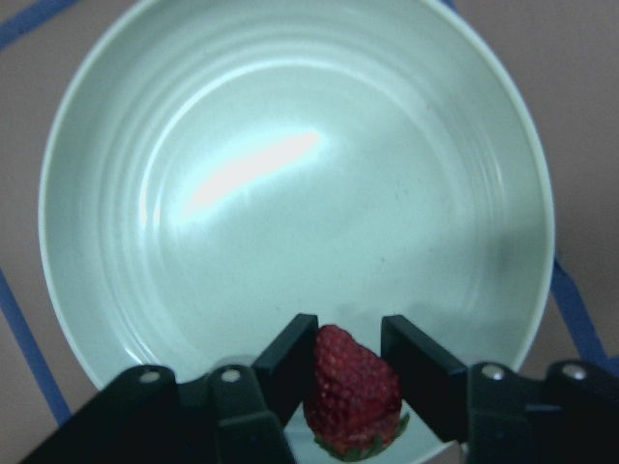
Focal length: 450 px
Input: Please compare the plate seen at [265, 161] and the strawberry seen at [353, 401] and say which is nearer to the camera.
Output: The strawberry.
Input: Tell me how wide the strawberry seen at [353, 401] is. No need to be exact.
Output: 0.03 metres.
